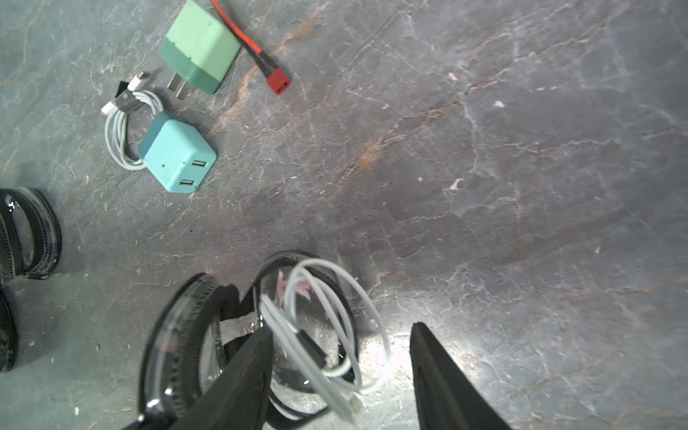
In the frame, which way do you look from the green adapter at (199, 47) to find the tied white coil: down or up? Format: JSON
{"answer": "down"}
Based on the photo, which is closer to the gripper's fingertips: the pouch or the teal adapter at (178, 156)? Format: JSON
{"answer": "pouch"}
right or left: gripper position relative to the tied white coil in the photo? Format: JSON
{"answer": "right"}
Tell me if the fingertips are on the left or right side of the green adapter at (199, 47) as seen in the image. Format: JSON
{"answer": "right"}
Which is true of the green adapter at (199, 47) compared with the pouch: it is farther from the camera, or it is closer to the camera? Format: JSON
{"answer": "farther"}
